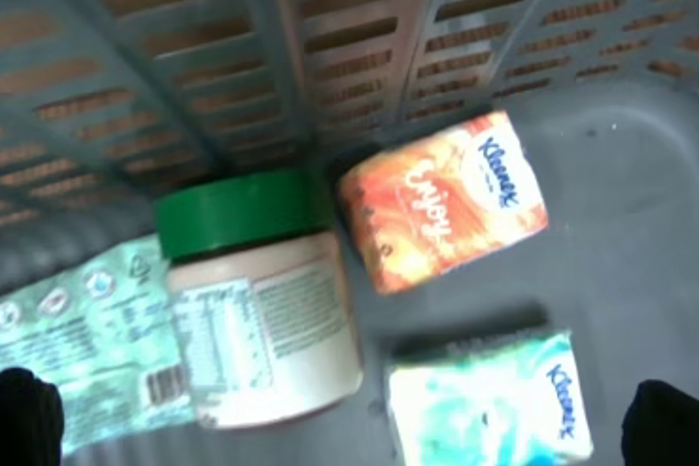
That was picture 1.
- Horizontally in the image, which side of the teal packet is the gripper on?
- Left.
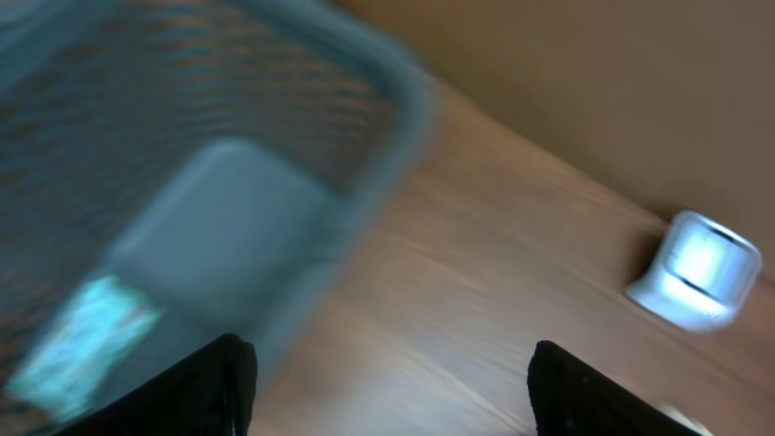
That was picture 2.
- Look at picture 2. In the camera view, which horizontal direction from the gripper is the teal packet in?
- Left.
